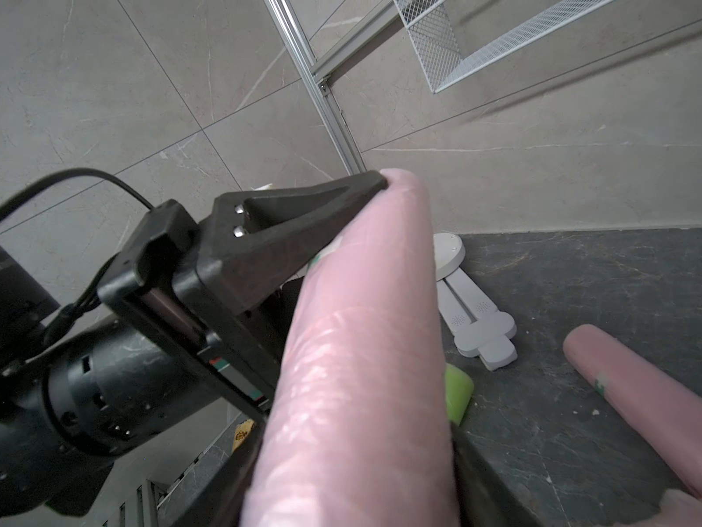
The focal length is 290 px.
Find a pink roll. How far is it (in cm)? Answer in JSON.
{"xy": [700, 447], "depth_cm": 20.5}
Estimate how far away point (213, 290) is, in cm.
9.0
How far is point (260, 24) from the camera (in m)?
0.632
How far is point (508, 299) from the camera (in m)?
0.439
